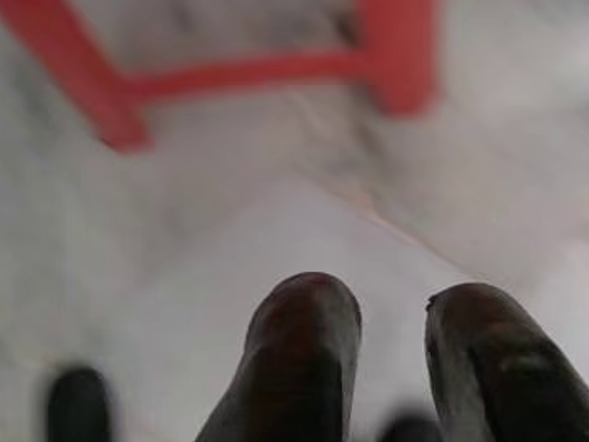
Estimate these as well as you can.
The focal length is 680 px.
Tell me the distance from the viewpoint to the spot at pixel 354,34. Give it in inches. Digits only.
26.7
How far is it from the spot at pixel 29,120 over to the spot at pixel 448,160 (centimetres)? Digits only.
42.0
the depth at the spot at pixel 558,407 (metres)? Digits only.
0.061
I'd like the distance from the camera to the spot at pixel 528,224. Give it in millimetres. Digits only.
614
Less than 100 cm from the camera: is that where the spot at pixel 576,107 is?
Yep
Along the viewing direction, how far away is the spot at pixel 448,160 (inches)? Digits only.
24.8
